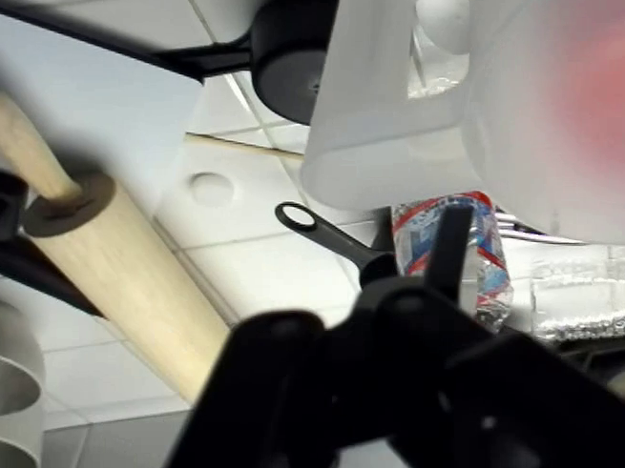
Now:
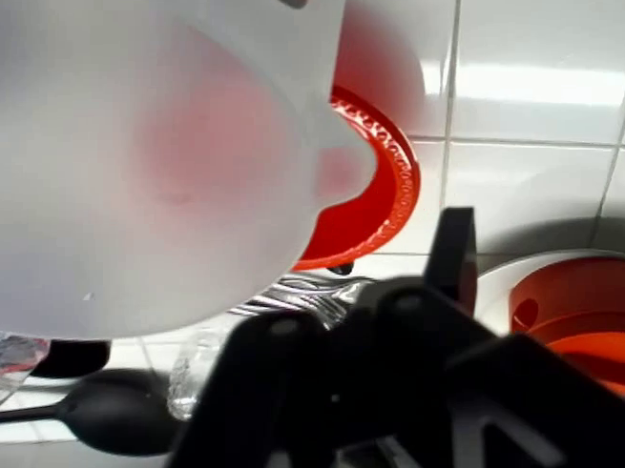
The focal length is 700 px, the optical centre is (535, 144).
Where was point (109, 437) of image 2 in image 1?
hidden
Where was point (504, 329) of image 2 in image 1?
out of view
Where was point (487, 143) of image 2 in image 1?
out of view
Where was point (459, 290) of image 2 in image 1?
on the gripper
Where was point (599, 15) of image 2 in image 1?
out of view
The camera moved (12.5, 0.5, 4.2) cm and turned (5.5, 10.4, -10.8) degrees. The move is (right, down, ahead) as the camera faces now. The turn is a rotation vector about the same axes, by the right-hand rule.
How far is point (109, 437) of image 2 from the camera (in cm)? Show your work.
In image 1: hidden, so can't triangulate
Depth by eye ~ 59.4 cm
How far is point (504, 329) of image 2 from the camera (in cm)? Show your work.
In image 1: out of view, so can't triangulate
Depth by eye ~ 55.1 cm
